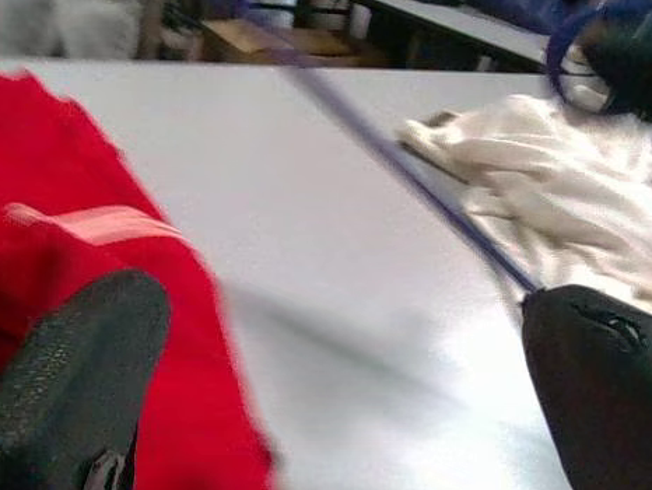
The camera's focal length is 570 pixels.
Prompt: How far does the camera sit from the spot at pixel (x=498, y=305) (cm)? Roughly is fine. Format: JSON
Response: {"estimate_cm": 37}

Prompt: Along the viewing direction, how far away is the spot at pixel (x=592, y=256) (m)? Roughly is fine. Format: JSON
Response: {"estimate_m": 0.40}

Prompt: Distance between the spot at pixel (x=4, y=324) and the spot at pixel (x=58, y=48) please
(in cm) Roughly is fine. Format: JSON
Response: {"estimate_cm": 110}

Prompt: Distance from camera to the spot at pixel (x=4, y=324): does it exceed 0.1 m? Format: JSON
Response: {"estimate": true}

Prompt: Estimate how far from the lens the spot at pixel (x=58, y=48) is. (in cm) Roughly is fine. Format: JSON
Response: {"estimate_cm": 113}

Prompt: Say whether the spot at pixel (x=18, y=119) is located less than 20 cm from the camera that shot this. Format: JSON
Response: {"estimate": false}

